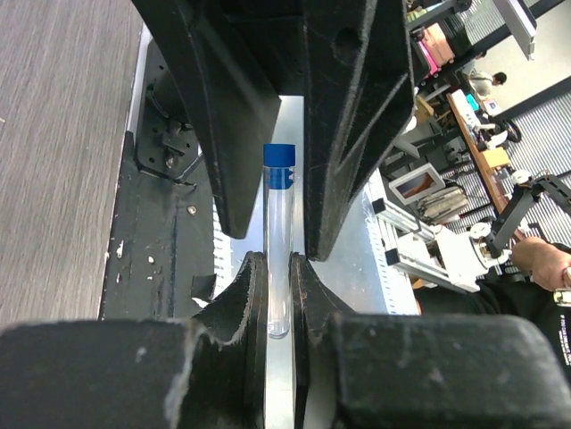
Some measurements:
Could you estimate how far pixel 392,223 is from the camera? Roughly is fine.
77cm
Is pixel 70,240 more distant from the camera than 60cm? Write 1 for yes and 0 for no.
0
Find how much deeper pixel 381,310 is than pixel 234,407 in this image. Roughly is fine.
52cm
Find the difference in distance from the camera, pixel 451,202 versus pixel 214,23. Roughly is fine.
344cm
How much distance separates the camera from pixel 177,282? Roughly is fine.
33cm
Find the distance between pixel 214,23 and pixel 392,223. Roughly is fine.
70cm
